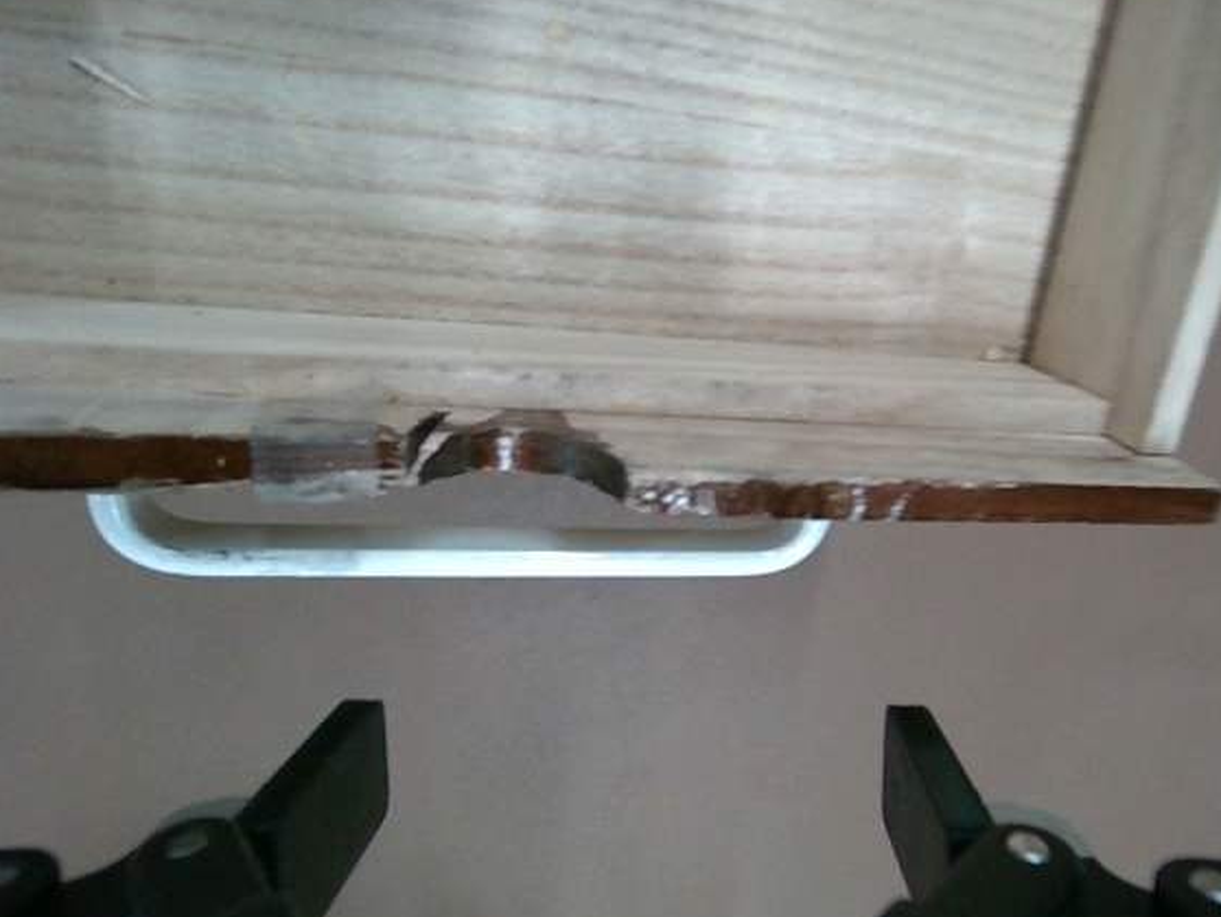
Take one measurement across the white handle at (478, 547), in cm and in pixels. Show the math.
Actual size ≈ 16.0 cm
Opposite edges: (100, 532), (799, 561)
Size in the image = sqrt((799 - 100)^2 + (561 - 532)^2) = 700 px
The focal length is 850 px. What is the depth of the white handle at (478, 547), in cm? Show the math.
Distance = focal length * actual size / size in the image = 850 * 16.0 / 700 = 19.4 cm
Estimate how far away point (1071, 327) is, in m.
0.232
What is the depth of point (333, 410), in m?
0.158
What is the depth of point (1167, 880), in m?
0.099
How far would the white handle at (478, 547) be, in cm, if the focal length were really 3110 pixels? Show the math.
Distance = focal length * actual size / size in the image = 3110 * 16.0 / 700 = 71.1 cm
